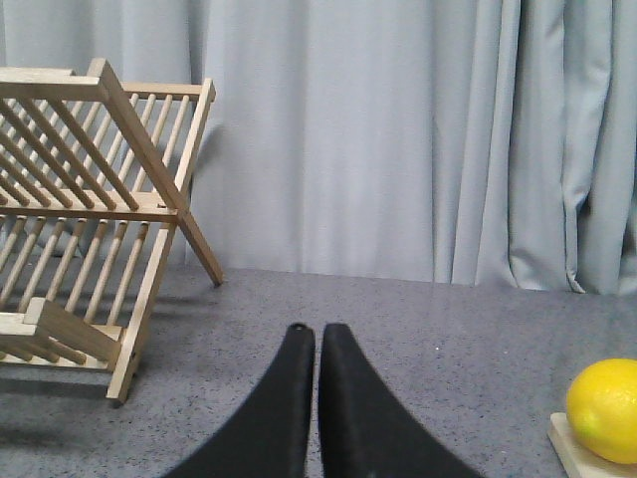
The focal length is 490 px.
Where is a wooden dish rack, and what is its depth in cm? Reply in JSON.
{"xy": [106, 144], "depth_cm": 61.6}
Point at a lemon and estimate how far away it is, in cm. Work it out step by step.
Location: (602, 393)
Opposite edges: (601, 360), (601, 456)
Apparent span = 456 - 360 = 96 px
Real span ~ 6.4 cm
Depth = focal length * real span / apparent span = 490 * 6.4 / 96 = 32.7 cm
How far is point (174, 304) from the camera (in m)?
0.617
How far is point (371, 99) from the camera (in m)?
0.676
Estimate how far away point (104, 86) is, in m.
0.336
